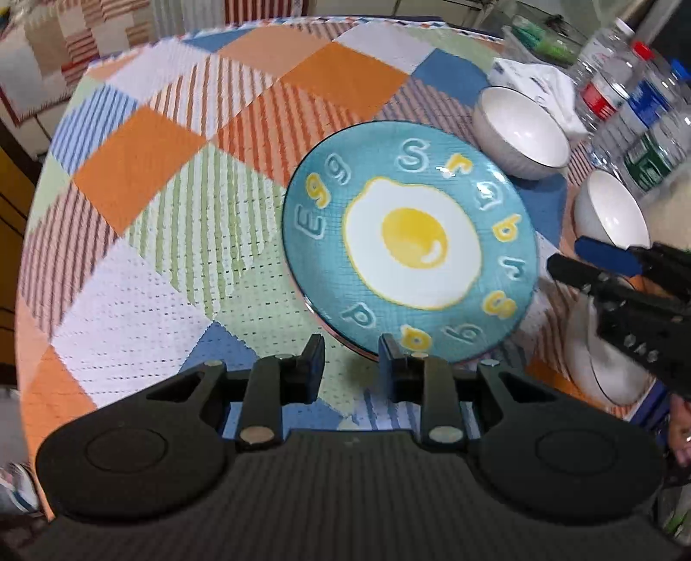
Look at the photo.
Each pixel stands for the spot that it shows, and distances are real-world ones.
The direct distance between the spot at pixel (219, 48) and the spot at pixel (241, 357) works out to 40.5 cm.
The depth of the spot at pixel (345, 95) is 33.2 cm.
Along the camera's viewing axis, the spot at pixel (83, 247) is 22.3 cm out.
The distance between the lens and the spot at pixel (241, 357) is 21.7 cm.
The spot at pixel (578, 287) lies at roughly 15.4 cm from the camera.
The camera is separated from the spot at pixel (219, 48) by 34.7 cm.
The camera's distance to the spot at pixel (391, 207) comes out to 25.2 cm.
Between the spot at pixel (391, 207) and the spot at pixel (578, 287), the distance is 15.2 cm.
